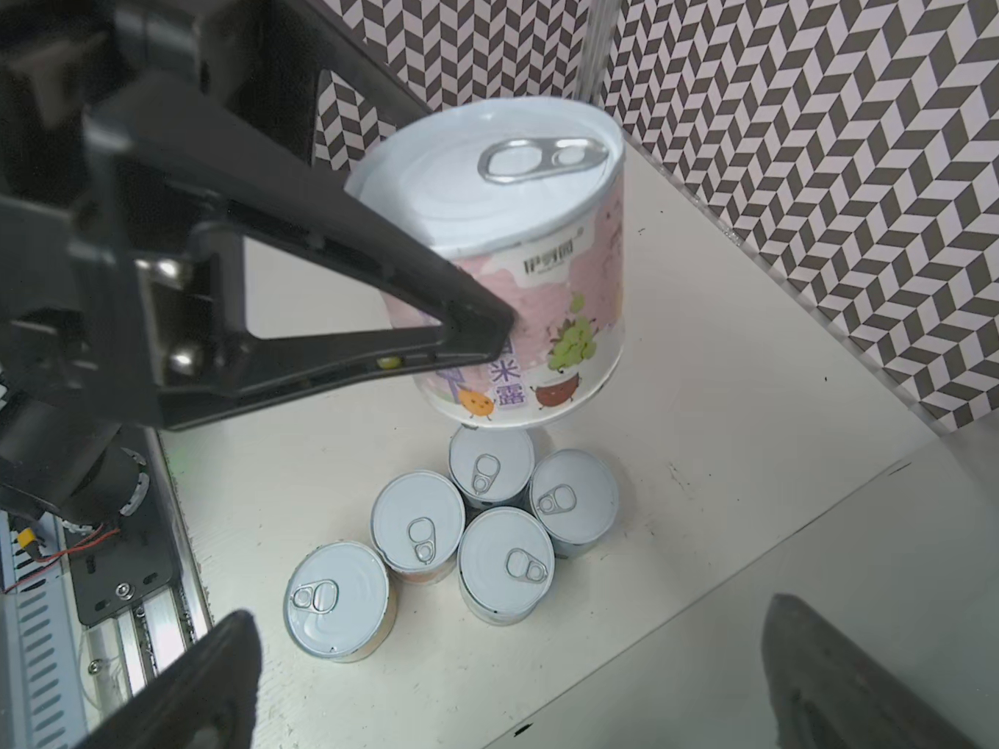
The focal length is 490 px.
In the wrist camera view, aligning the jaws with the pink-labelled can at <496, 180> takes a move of 2 millimeters to the right and 70 millimeters up.
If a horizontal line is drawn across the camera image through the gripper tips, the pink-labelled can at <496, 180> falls above it.
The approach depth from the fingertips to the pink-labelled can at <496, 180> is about 62 millimeters.
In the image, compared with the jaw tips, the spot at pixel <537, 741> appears lower.
